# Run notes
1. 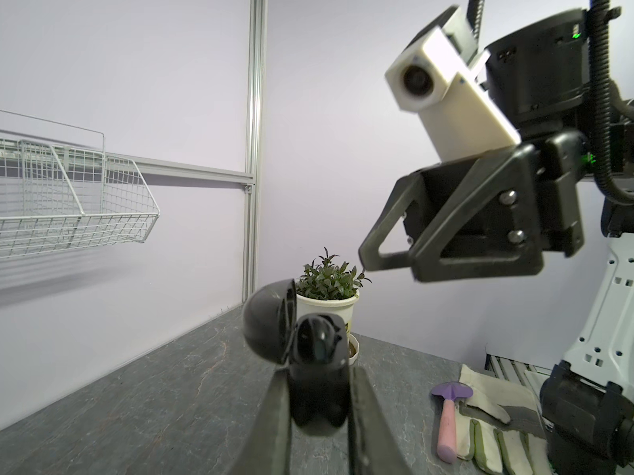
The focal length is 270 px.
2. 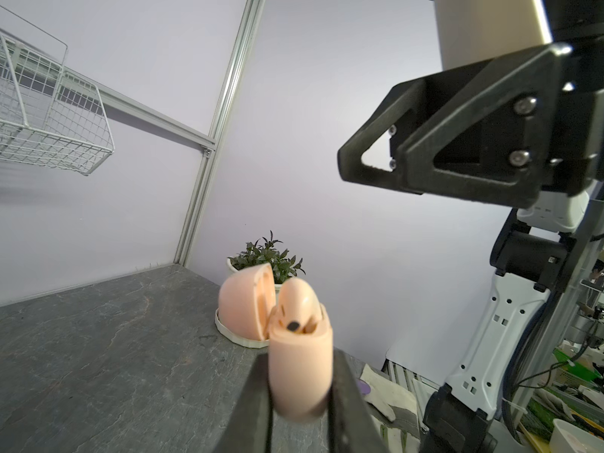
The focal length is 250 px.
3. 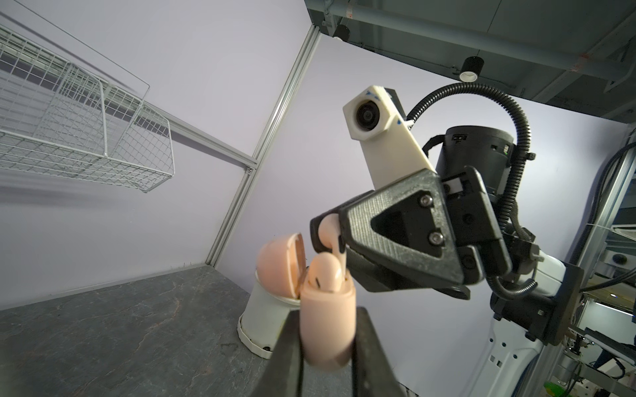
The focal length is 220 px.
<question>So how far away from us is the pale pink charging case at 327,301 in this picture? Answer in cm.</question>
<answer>7.2</answer>
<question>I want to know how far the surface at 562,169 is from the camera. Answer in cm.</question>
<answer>64.8</answer>
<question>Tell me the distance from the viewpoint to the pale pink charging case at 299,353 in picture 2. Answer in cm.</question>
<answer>7.2</answer>
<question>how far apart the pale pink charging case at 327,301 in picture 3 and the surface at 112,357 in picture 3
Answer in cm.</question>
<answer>51.8</answer>
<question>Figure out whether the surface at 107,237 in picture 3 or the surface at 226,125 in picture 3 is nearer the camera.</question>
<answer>surface at 107,237 in picture 3</answer>
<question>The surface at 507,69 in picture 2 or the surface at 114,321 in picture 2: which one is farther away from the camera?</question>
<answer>surface at 114,321 in picture 2</answer>
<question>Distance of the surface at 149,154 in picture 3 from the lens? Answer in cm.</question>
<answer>48.5</answer>
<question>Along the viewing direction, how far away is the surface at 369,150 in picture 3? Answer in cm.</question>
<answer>18.4</answer>
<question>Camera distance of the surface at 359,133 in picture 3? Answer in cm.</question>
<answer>17.6</answer>
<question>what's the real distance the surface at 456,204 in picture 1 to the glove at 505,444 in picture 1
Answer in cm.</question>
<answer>46.6</answer>
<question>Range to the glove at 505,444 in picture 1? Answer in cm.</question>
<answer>41.1</answer>
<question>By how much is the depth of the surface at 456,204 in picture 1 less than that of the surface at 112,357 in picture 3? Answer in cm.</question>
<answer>23.8</answer>
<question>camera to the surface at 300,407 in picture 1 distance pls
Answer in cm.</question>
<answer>7.6</answer>
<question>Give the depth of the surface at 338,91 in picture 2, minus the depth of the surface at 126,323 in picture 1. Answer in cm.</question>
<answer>18.6</answer>
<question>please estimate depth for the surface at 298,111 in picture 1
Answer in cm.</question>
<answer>81.3</answer>
